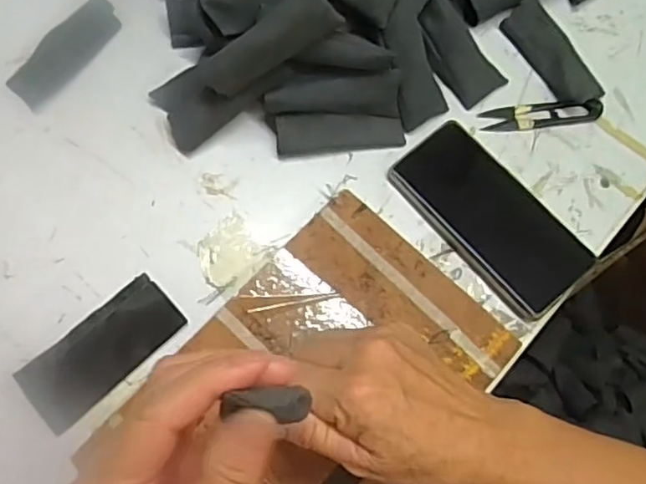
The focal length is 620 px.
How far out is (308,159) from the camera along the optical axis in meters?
0.501

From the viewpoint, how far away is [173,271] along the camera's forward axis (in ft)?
1.543

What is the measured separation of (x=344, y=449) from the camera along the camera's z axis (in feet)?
0.938

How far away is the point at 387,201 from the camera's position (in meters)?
0.490

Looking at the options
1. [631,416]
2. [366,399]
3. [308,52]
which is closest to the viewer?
[366,399]

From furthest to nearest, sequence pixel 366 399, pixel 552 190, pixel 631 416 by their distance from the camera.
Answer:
1. pixel 631 416
2. pixel 552 190
3. pixel 366 399

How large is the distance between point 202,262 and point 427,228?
175 mm

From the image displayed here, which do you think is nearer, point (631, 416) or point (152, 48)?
point (152, 48)

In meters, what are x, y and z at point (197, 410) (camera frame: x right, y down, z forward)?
(-0.041, 0.055, 0.205)

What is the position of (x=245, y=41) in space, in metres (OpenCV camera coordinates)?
(-0.054, -0.141, 0.431)

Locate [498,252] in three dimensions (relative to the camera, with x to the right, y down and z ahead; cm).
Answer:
(14.1, 0.8, 49.7)

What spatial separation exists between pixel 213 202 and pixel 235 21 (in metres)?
0.139

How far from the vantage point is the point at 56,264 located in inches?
18.63

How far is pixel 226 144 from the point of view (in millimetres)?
503

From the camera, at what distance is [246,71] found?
1.470 feet

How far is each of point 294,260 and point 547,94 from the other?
258 millimetres

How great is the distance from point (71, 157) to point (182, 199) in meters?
0.100

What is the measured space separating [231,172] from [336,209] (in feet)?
0.301

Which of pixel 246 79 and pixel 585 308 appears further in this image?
pixel 585 308

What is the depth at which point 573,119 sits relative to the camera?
1.665 feet

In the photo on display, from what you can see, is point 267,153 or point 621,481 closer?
point 621,481

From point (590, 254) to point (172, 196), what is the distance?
1.068ft

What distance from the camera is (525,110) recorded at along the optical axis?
0.510 metres
